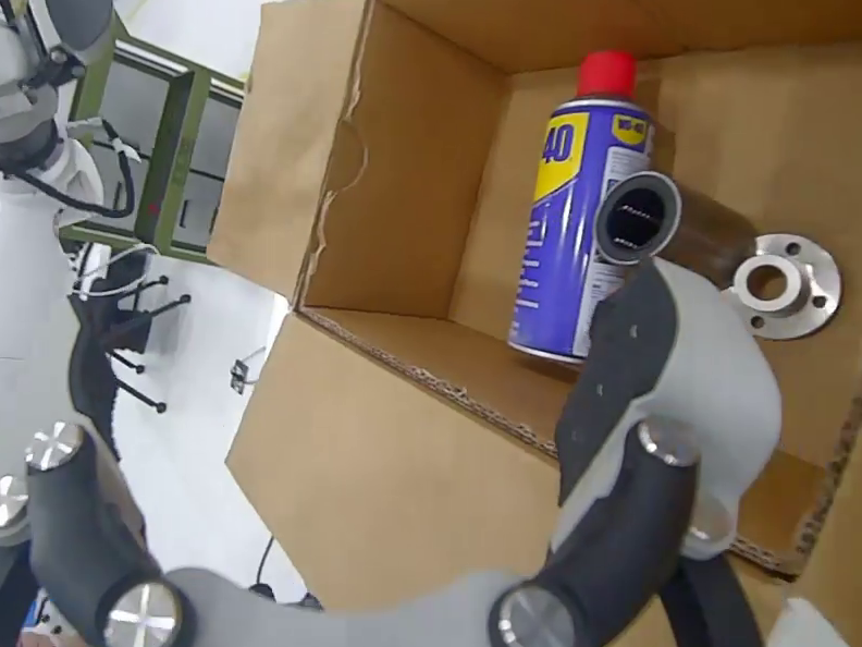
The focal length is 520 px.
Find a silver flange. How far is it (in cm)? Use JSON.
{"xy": [777, 282], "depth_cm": 27.2}
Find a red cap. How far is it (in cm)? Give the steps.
Location: (606, 70)
Edge pixels: (579, 73), (636, 75)
Span in the image = sqrt((636 - 579)^2 + (75 - 73)^2) = 57 px
Real span ≈ 3.6 cm
Depth = focal length * real span / span in the image = 520 * 3.6 / 57 = 32.8 cm
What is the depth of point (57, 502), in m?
0.07
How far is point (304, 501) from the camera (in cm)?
29.5
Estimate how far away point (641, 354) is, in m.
0.08
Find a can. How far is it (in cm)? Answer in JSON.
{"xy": [569, 223], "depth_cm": 31.1}
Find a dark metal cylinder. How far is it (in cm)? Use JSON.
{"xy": [647, 219], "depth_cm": 28.2}
